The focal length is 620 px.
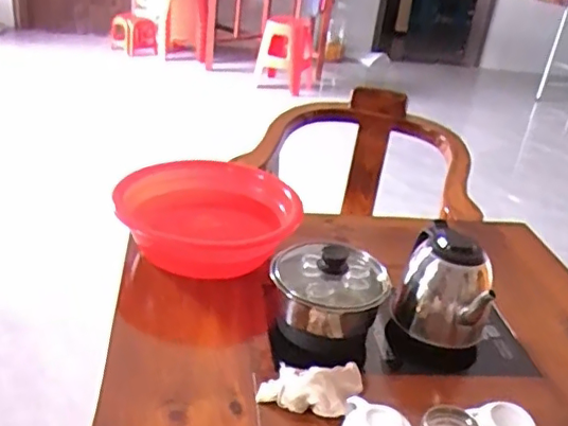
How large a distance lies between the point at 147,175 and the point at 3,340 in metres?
0.966

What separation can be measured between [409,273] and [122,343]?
43.3 cm

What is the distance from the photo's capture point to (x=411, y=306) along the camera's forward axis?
91.1 centimetres

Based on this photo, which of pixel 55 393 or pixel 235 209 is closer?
pixel 235 209

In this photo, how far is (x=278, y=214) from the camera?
1.133 metres

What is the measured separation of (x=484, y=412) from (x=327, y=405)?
0.177 m

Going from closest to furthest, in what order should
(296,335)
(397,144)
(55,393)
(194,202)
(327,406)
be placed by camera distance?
1. (327,406)
2. (296,335)
3. (194,202)
4. (55,393)
5. (397,144)

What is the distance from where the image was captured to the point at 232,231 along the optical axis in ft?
3.856

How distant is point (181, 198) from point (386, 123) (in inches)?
34.68

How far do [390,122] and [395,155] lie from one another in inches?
38.91

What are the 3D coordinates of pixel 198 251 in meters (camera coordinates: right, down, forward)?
(-0.127, 0.057, 0.917)

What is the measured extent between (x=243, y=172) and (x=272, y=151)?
1.653ft

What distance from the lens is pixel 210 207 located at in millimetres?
1159

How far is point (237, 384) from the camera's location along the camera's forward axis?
2.557 feet

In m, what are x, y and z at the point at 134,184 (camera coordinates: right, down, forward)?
(-0.267, -0.050, 1.093)

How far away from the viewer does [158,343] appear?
91.8 cm

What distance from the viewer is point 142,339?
922mm

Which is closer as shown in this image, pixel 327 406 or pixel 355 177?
pixel 327 406

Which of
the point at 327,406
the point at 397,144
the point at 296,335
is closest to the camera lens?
the point at 327,406

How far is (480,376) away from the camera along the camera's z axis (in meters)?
0.858

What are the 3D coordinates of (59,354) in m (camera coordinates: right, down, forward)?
(-0.679, 0.429, 1.853)

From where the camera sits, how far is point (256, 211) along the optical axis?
1.153 meters

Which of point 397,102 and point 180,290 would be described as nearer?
point 180,290
